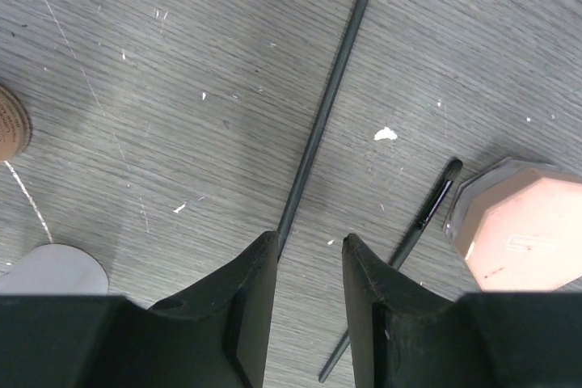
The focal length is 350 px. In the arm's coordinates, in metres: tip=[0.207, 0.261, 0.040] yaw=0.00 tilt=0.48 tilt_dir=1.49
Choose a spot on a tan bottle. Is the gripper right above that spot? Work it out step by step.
Tan bottle: pixel (3, 124)
Going straight down, the gripper lands at: (306, 210)
Offset right in the picture ≈ -0.121 m
Offset up in the picture ≈ 0.048 m
Picture right, in the arm's axes = (cos(yaw), sin(yaw)) = (cos(0.00), sin(0.00)) = (1.000, 0.000)
Picture up, in the arm's axes = (-sin(yaw), cos(yaw)) = (0.000, 1.000)
Move = offset right · picture right + offset up · picture up = -0.121 · (1.000, 0.000) + 0.048 · (0.000, 1.000) = (-0.121, 0.048) m
Goal = tip + move = (0.207, 0.261) + (-0.121, 0.048) = (0.086, 0.309) m
Distance to move = √((-0.121)² + 0.048²) = 0.130 m
Lined up (within 0.02 m)? 0.130 ≥ 0.02, so no
